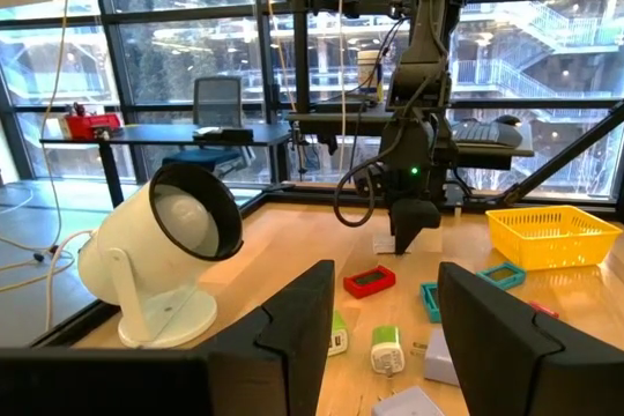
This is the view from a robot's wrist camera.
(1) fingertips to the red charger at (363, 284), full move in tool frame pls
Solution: 0.006m right, 0.195m down and 0.322m forward.
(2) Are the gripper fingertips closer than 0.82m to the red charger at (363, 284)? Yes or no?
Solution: Yes.
